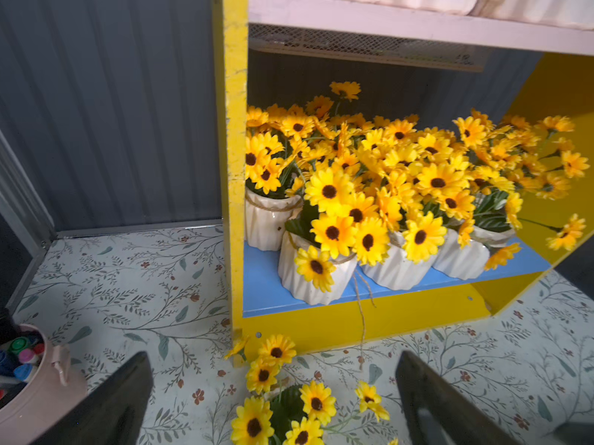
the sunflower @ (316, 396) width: 3.3 cm
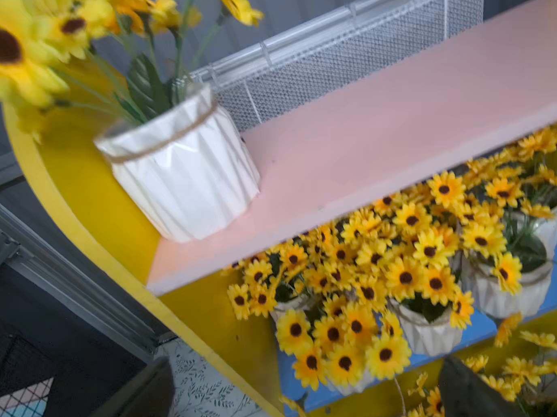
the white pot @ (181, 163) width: 8.2 cm
